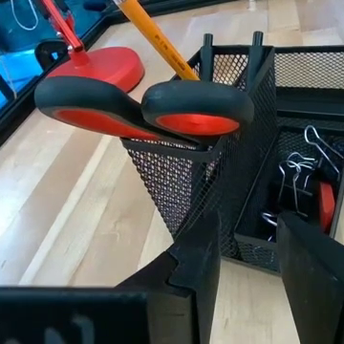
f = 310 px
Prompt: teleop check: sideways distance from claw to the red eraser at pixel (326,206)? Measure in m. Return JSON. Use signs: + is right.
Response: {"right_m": 0.058}

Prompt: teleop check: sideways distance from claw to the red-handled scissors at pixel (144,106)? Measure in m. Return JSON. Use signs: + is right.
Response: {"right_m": -0.033}

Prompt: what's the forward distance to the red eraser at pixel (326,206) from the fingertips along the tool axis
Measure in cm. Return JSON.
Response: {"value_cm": 8.2}

